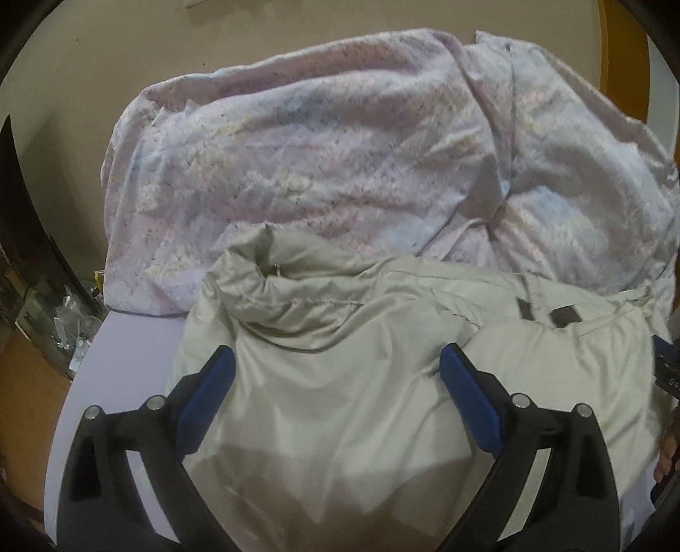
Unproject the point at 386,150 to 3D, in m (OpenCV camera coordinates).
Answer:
(0.046, -0.121, 0.225)

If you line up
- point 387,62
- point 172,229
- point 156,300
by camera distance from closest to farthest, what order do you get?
point 387,62, point 172,229, point 156,300

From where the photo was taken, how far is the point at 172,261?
10.64 inches

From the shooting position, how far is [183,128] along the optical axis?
0.215 m

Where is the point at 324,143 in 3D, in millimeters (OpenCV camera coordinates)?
(-13, -124, 219)

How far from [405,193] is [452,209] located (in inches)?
2.15

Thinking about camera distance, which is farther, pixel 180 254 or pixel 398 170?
pixel 180 254

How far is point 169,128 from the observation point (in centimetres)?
22.1

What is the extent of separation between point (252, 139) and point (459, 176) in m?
0.206

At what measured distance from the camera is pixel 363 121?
0.212 metres

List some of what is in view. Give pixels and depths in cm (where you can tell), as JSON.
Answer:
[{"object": "bulky lilac patterned duvet", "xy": [340, 148], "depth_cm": 22.1}, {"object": "pale grey-beige jacket", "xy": [349, 382]}]

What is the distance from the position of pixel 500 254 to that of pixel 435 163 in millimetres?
138

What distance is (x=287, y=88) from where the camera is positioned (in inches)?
7.77

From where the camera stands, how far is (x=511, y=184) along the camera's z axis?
246 millimetres

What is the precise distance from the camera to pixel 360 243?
248 mm

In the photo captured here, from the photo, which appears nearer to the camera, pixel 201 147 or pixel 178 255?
pixel 201 147

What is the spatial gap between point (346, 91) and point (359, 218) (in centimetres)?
12.6

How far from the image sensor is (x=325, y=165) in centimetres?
22.5
